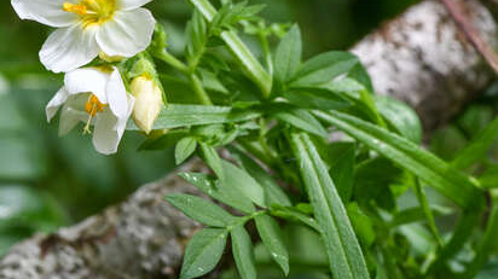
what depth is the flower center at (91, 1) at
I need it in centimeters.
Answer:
15.9 cm
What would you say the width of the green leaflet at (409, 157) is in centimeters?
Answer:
0.4 cm
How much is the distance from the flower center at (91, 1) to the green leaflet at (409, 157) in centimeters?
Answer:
5.9 cm
